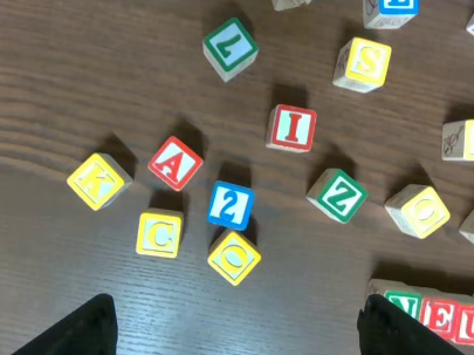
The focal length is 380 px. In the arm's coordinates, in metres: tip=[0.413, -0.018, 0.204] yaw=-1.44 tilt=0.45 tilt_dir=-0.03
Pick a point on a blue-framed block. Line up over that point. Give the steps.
Blue-framed block: at (218, 220)
Spot straight below the gripper: (214, 226)
Offset right in the picture ~ 0.004 m
Offset up in the picture ~ 0.005 m
Picture right, in the arm's axes = (cos(yaw), sin(yaw)) = (cos(-1.44), sin(-1.44)) = (0.130, -0.991)
Picture up, in the arm's axes = (-sin(yaw), cos(yaw)) = (0.991, 0.130)
Move = offset right * picture right + offset up * picture up = 0.004 * (0.130, -0.991) + 0.005 * (0.991, 0.130) = (0.005, -0.003) m
New position = tip + move = (0.413, -0.018) + (0.005, -0.003) = (0.418, -0.021) m
Distance to move = sqrt(0.005**2 + (-0.003)**2) = 0.006 m
Already lined up (within 0.02 m)? 0.006 < 0.02, so yes
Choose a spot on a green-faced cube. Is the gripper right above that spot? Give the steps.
Green-faced cube: at (228, 46)
Spot straight below the gripper: (214, 226)
Offset right in the picture ~ 0.009 m
Offset up in the picture ~ 0.129 m
Picture right, in the arm's axes = (cos(yaw), sin(yaw)) = (cos(-1.44), sin(-1.44)) = (0.130, -0.991)
Picture up, in the arm's axes = (-sin(yaw), cos(yaw)) = (0.991, 0.130)
Move = offset right * picture right + offset up * picture up = 0.009 * (0.130, -0.991) + 0.129 * (0.991, 0.130) = (0.129, 0.008) m
New position = tip + move = (0.413, -0.018) + (0.129, 0.008) = (0.542, -0.010) m
Distance to move = sqrt(0.129**2 + 0.008**2) = 0.129 m
Lined up (within 0.02 m)? 0.129 >= 0.02, so no
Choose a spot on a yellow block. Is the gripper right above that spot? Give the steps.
Yellow block: at (234, 258)
Spot straight below the gripper: (214, 226)
Offset right in the picture ~ 0.016 m
Offset up in the picture ~ -0.023 m
Picture right, in the arm's axes = (cos(yaw), sin(yaw)) = (cos(-1.44), sin(-1.44)) = (0.130, -0.991)
Picture up, in the arm's axes = (-sin(yaw), cos(yaw)) = (0.991, 0.130)
Move = offset right * picture right + offset up * picture up = 0.016 * (0.130, -0.991) + (-0.023) * (0.991, 0.130) = (-0.021, -0.019) m
New position = tip + move = (0.413, -0.018) + (-0.021, -0.019) = (0.392, -0.037) m
Distance to move = sqrt((-0.021)**2 + (-0.019)**2) = 0.028 m
Lined up (within 0.02 m)? 0.028 >= 0.02, so no
